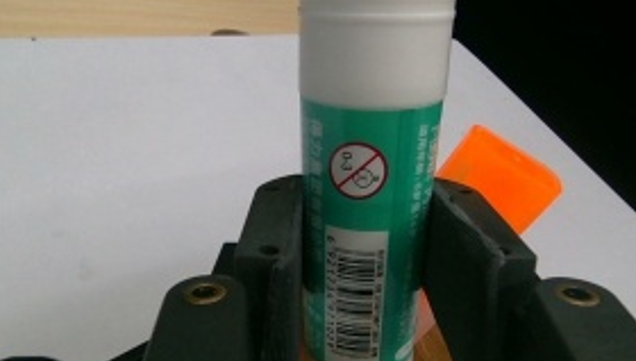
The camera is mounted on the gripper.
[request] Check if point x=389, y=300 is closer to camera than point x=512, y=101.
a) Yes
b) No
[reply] a) Yes
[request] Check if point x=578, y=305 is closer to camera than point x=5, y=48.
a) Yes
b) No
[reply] a) Yes
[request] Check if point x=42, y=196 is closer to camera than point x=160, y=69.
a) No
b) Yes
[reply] b) Yes
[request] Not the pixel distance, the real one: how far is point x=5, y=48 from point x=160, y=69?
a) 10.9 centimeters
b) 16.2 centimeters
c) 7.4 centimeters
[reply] c) 7.4 centimeters
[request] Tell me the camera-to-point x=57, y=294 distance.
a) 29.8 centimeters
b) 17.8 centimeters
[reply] b) 17.8 centimeters
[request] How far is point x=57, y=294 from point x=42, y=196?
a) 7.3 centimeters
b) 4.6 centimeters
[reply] b) 4.6 centimeters
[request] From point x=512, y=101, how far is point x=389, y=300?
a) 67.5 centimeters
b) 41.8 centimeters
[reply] b) 41.8 centimeters
